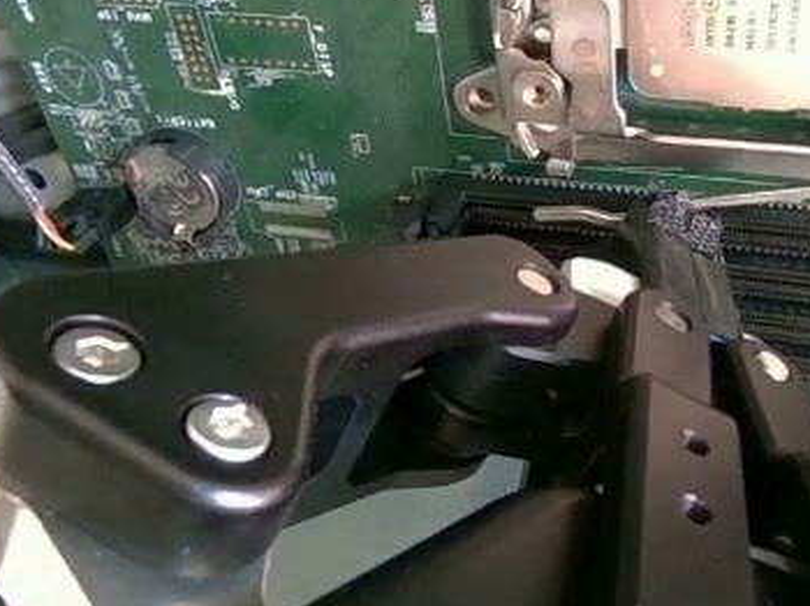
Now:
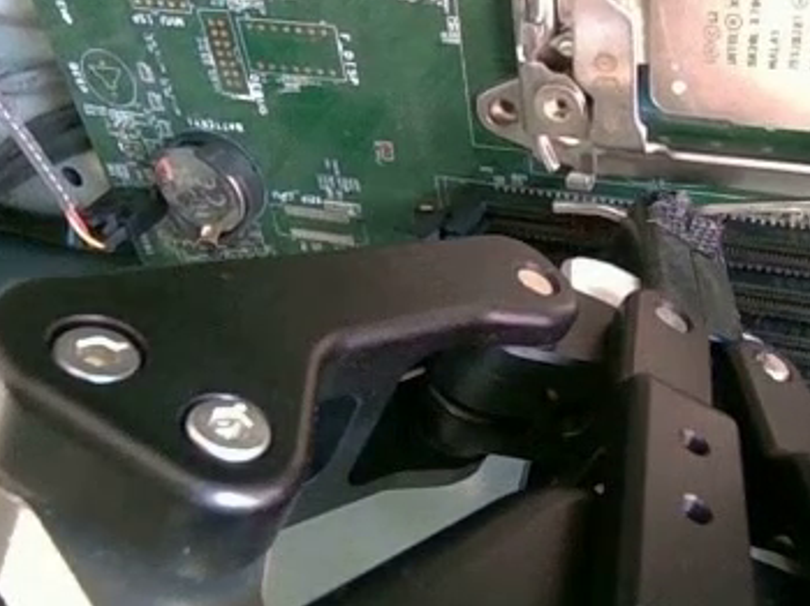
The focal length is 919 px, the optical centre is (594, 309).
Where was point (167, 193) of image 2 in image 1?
[138, 192]
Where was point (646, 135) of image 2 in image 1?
[625, 119]
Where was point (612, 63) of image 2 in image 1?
[590, 48]
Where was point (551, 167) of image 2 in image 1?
[531, 154]
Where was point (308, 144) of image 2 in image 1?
[283, 138]
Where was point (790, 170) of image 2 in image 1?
[768, 149]
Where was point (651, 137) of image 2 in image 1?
[630, 121]
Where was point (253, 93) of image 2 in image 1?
[224, 88]
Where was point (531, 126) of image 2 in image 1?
[509, 113]
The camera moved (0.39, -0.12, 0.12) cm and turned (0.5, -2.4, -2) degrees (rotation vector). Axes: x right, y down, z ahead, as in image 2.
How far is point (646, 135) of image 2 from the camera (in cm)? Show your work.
In image 1: (625, 119)
Lens distortion: small
Without the rotation = (625, 119) rotated by (-0.5, 2.4, 2) degrees = (670, 129)
Shift in x = 670 - 646 = 24 px
Pixels from centre = 670 - 594 = 76 px
Depth = (focal length * move right - pixels from centre * move ahead) / shift = (919 * 0.39 - 76 * 0.12) / 24 = (358.41 - 9.12) / 24 = 349.29 / 24 = 14.6 cm
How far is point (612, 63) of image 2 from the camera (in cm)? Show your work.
In image 1: (590, 48)
Lens distortion: small
Without the rotation = (590, 48) rotated by (-0.5, 2.4, 2) degrees = (637, 57)
Shift in x = 637 - 612 = 25 px
Pixels from centre = 637 - 594 = 43 px
Depth = (focal length * move right - pixels from centre * move ahead) / shift = (919 * 0.39 - 43 * 0.12) / 25 = (358.41 - 5.16) / 25 = 353.25 / 25 = 14.1 cm
